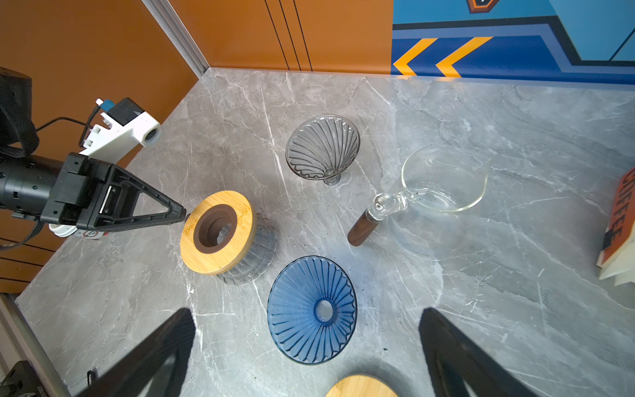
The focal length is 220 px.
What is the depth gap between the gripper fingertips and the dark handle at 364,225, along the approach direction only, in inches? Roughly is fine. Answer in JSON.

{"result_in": 6}

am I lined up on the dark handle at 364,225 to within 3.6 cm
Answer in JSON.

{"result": false}

